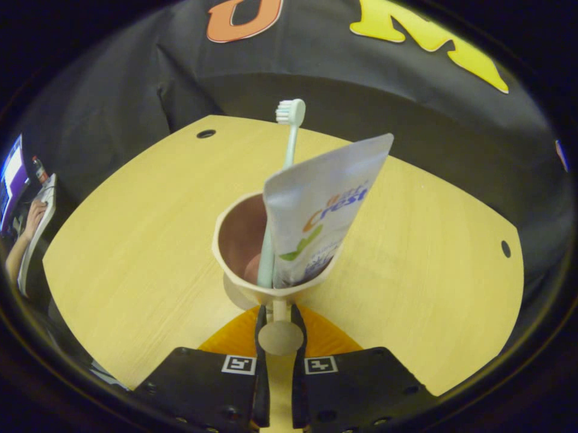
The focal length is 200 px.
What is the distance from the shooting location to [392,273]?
0.226 metres

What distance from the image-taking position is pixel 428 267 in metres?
0.228

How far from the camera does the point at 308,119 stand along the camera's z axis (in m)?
0.424

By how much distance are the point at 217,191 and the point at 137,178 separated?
23.8cm

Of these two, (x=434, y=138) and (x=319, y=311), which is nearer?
(x=319, y=311)

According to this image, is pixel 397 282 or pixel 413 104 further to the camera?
pixel 413 104

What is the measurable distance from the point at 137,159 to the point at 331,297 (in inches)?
23.69

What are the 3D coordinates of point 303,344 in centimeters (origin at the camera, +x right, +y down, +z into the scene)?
(0.9, 8.0, 8.4)

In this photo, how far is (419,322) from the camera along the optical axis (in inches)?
6.83

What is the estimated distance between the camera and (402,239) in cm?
26.3

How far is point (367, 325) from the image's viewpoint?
7.13 inches

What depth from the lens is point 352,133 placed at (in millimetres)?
401

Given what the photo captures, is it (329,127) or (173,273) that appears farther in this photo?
(329,127)

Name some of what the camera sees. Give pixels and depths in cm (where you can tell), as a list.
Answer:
- white toothpaste tube (318, 204)
- beige cup (242, 240): 15.5 cm
- wooden table (137, 240): 24.0 cm
- lit screen (10, 173)
- pale toothbrush (296, 113)

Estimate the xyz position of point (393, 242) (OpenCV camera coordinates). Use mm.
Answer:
(158, 44, 259)

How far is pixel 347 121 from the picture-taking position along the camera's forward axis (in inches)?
14.75

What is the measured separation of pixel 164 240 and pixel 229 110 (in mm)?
487

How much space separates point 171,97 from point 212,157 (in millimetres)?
492
